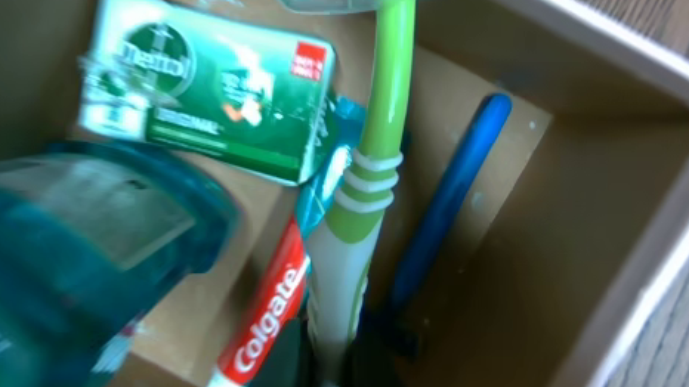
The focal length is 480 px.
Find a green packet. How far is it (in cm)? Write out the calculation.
Position in the image: (206, 84)
Edge pixels: (87, 53), (326, 118)
Size in pixels = sqrt((326 - 87)^2 + (118 - 53)^2) = 248 px
Physical size ≈ 8.9 cm
Distance from the camera = focal length * physical size / size in pixels = 480 * 8.9 / 248 = 17.2 cm
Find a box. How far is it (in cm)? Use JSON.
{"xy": [590, 33], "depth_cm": 9.8}
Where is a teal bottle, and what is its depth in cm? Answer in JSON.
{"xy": [12, 275], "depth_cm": 9.1}
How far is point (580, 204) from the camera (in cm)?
14.4
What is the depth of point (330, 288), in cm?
8.3
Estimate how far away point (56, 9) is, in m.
0.157
